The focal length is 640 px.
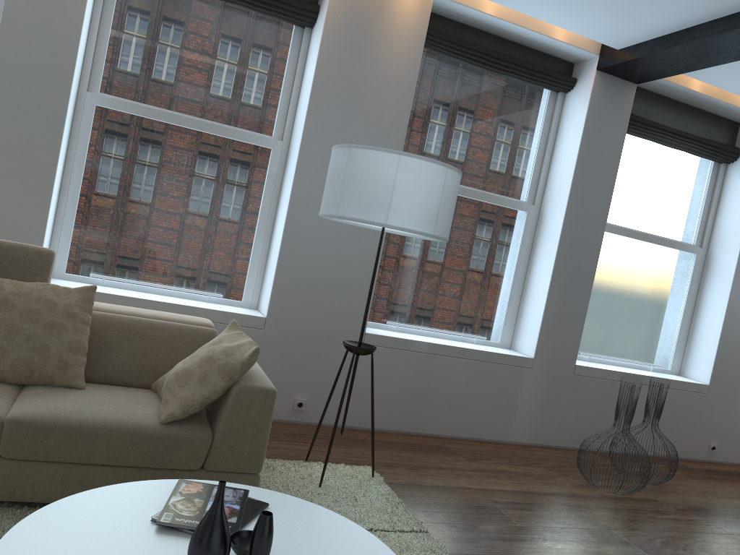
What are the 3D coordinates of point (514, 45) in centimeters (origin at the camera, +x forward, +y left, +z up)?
(485, -109, 176)

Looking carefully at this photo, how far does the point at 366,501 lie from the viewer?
3.16 meters

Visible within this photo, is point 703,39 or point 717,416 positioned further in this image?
point 717,416

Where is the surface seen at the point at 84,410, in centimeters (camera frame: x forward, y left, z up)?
(255, 114, -53)

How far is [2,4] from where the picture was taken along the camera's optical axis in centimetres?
377

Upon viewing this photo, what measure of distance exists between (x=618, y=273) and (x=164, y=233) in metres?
3.72

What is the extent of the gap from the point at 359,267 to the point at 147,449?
6.90 ft

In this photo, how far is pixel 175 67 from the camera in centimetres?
414

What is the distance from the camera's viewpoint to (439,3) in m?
4.41

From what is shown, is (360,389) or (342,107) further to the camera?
(360,389)

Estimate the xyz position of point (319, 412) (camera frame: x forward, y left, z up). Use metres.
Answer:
(4.34, 0.35, -0.91)

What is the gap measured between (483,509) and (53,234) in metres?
3.03

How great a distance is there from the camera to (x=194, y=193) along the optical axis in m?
4.23

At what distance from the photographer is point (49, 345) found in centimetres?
275

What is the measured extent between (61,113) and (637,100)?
4.33 meters

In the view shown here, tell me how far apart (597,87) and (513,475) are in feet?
9.50

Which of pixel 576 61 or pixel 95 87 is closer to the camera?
pixel 95 87

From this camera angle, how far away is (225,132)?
425cm

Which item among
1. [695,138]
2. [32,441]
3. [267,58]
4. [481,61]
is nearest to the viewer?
[32,441]

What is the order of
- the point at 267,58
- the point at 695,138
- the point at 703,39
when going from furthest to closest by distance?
1. the point at 695,138
2. the point at 267,58
3. the point at 703,39

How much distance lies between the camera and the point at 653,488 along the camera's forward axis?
14.7ft

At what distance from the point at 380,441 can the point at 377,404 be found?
11.8 inches

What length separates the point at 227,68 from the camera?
13.9ft
